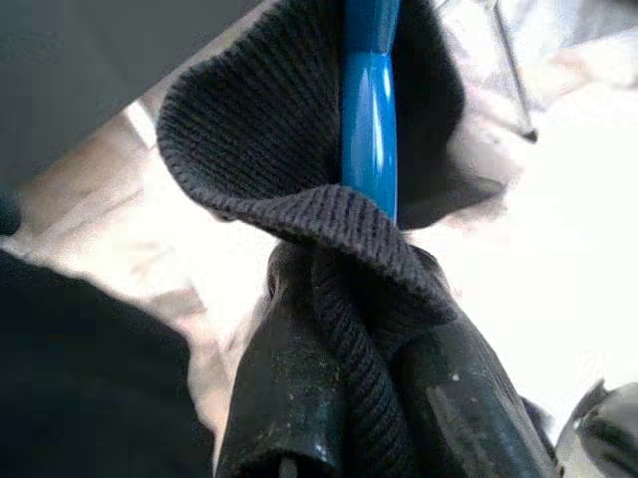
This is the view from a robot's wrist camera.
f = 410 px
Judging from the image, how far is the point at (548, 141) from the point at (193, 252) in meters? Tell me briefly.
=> 0.830 meters or so.
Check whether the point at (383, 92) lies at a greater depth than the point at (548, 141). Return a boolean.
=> false
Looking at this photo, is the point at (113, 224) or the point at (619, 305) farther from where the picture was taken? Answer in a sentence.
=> The point at (113, 224) lies farther out.
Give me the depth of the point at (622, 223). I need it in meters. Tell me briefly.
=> Estimated at 0.819 meters.
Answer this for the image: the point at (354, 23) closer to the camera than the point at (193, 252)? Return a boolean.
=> true
